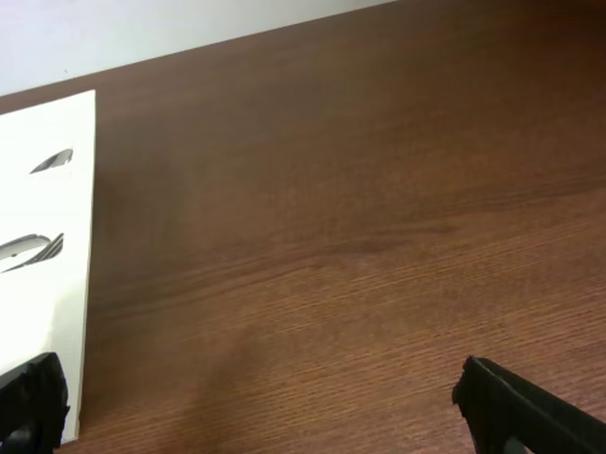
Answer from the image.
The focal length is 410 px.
depth from camera for point column 576, row 351
approximately 232 millimetres
How far does the camera sit from point column 220, row 426?
approximately 211 millimetres
Is point column 494, row 133 less than 300 millimetres away from where the picture was taken? Return a boolean.
false
what depth is point column 485, row 386 at
approximately 89 millimetres
Tell me whether point column 527, row 198 is closer to the camera than point column 85, row 59. Return a boolean.
true
I'd like the distance from the camera to point column 424, row 164.
approximately 347 millimetres
